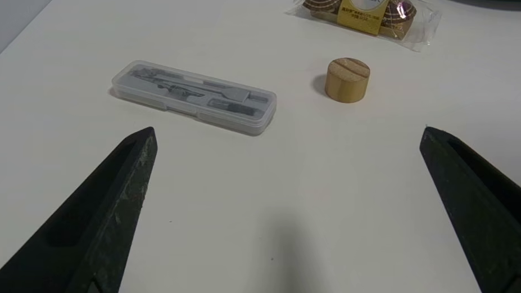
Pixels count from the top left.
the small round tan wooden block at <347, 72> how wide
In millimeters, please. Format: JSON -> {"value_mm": 30}
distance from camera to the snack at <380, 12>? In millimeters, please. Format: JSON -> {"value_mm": 336}
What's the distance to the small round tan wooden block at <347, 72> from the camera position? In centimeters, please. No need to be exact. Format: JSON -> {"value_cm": 27}
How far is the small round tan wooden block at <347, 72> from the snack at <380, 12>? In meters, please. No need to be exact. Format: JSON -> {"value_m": 0.11}
